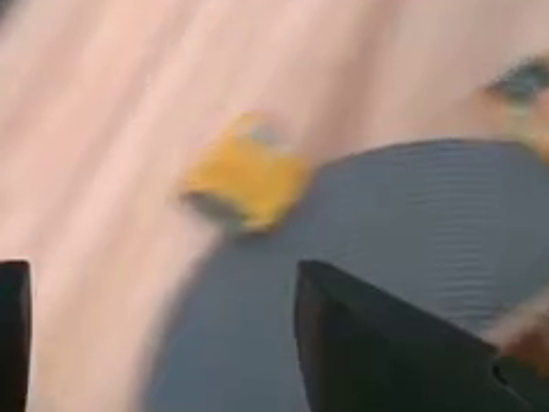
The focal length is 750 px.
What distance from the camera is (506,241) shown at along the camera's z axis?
466 millimetres

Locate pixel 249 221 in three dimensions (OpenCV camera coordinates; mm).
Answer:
(-16, 9, 452)

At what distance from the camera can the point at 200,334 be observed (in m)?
0.436

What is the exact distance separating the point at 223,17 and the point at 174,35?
37mm

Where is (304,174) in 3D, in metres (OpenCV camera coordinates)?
(0.016, -0.019, 0.472)

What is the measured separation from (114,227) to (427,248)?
18.4cm

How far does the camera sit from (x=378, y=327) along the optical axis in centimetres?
8.6

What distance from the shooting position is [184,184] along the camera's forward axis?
0.474 meters

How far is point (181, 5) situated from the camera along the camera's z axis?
53.1 cm

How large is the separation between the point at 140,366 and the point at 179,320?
35 millimetres

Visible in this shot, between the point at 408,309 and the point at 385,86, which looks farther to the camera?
the point at 385,86

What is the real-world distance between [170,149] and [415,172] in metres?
0.150

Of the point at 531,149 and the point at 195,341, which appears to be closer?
the point at 195,341

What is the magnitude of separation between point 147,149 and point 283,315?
0.452 feet

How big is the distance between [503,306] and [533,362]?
2.08 inches

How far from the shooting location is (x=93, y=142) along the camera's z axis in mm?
485

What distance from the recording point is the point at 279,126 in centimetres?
49.3

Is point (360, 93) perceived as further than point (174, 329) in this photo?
Yes

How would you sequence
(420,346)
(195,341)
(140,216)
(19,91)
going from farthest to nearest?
1. (19,91)
2. (140,216)
3. (195,341)
4. (420,346)

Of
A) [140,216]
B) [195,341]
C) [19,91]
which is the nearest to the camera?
[195,341]

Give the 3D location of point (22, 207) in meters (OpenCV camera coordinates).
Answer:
(-0.162, 0.002, 0.465)

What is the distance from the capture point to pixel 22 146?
48.2cm

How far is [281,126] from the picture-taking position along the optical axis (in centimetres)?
49.4
